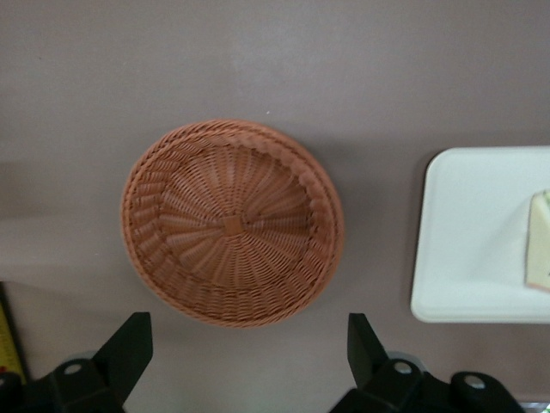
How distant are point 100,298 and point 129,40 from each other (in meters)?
0.396

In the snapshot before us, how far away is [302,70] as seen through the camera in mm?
418

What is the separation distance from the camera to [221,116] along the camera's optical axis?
0.441 m

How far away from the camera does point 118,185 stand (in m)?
0.481

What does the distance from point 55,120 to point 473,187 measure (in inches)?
22.79

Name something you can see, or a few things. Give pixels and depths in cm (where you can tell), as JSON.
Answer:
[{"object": "empty basket", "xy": [232, 224], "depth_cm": 47.4}, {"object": "sandwich", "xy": [540, 254]}, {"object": "tray", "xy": [473, 232], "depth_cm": 47.1}]

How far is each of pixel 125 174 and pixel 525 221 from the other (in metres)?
0.568

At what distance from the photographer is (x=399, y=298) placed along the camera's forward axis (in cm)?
51.5

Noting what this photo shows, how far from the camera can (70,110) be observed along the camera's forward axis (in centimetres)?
45.1

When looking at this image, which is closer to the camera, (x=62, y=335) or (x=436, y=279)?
(x=436, y=279)

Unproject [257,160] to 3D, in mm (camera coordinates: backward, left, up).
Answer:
(-443, 26, 67)

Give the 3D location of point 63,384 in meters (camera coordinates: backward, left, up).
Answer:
(-0.097, 0.063, -0.051)

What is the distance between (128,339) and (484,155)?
18.44 inches

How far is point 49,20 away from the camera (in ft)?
1.365

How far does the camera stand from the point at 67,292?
0.547 metres

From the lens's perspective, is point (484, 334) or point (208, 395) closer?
point (484, 334)

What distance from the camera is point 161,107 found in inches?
17.41

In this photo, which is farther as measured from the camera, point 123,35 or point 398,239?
point 398,239
